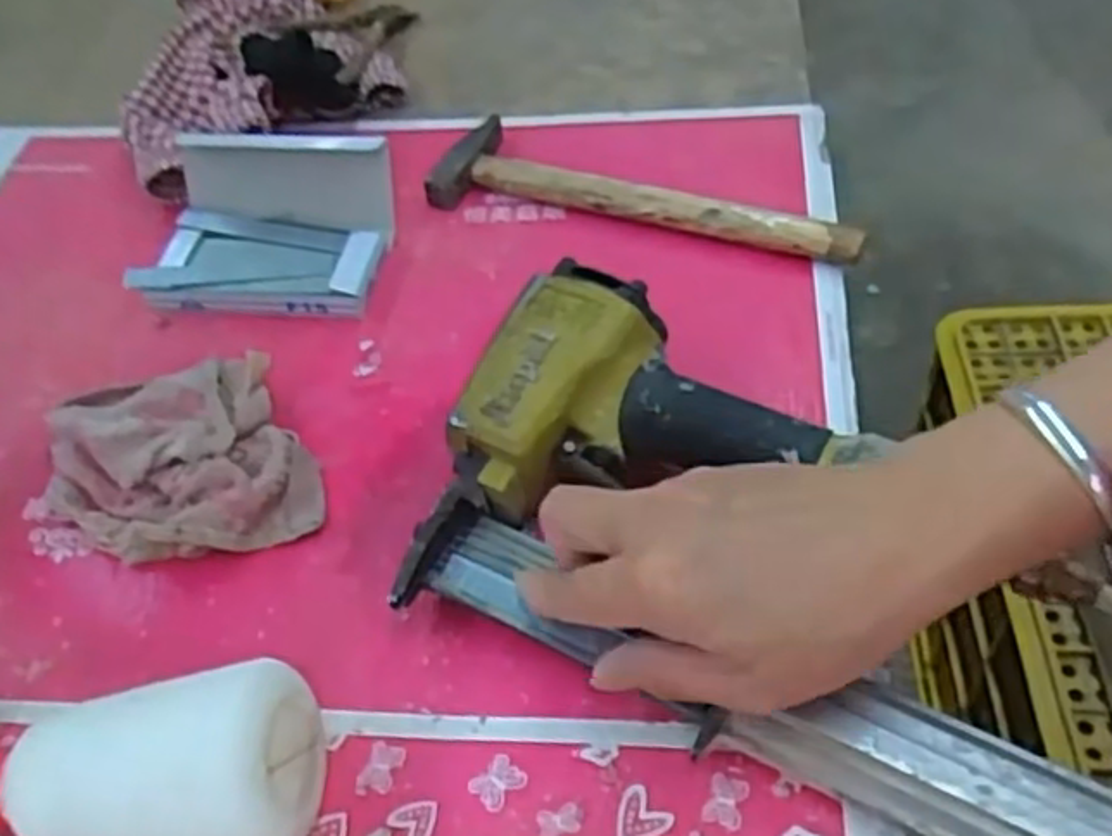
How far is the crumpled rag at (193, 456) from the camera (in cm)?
49.7
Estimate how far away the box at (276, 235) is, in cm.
58.9
